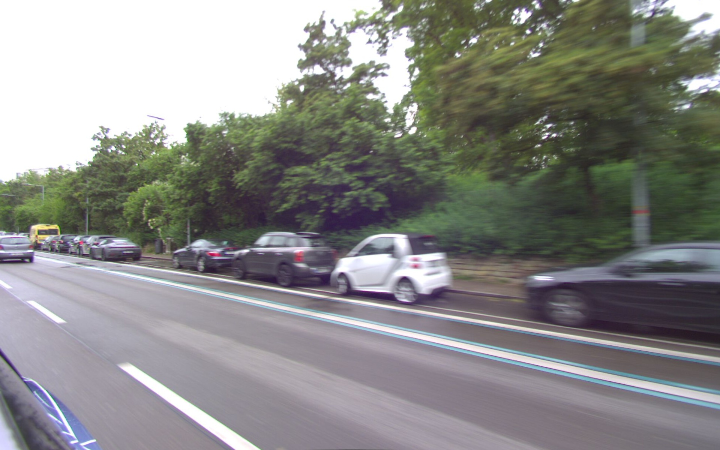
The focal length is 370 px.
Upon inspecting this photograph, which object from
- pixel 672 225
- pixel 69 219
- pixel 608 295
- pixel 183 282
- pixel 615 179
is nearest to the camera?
pixel 608 295

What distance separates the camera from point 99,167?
35.1 meters

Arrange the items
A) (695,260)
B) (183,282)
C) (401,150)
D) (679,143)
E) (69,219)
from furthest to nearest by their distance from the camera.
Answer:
(69,219) → (401,150) → (183,282) → (679,143) → (695,260)

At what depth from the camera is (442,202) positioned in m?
16.2

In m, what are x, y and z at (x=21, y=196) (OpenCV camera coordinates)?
(-60.62, -4.88, 68.12)

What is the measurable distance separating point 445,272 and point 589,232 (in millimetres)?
3986

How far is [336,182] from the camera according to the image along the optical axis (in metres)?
14.5

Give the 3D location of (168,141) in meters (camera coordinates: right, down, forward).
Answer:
(-21.01, -9.01, 42.35)

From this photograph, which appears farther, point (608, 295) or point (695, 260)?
point (695, 260)

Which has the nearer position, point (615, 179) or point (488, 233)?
point (488, 233)

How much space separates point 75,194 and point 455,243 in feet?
139

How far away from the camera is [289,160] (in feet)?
56.1

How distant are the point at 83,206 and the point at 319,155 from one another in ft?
126

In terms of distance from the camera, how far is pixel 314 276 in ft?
35.1

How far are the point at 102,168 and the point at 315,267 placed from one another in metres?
34.0

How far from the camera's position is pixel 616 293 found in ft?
19.2

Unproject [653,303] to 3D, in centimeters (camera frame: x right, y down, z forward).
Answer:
(438, 114, 550)

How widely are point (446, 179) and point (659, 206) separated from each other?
706 cm

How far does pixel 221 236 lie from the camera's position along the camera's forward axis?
21341mm

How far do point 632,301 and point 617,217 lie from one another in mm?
6101

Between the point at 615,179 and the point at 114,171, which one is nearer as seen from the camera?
the point at 615,179

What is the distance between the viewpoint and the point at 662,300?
17.9ft

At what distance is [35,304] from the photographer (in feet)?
25.8
